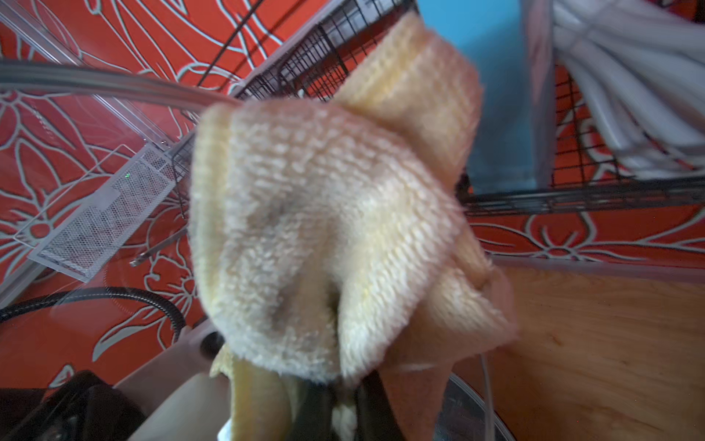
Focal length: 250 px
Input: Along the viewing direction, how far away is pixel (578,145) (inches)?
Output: 9.6
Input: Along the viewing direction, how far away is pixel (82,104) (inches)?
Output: 21.5
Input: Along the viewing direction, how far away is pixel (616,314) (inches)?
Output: 11.4
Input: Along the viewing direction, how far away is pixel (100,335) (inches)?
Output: 21.7
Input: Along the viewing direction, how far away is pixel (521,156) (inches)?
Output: 4.5
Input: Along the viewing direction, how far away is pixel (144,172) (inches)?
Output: 20.8
